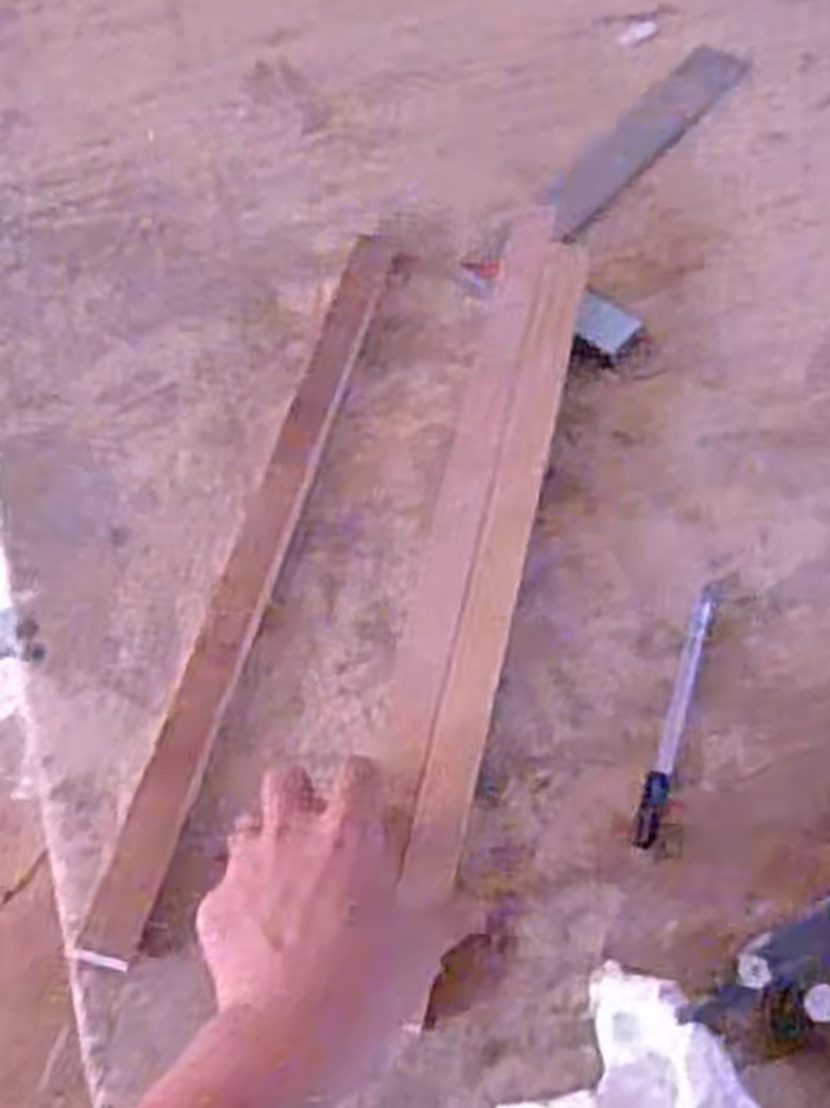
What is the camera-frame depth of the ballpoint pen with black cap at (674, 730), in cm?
64.0
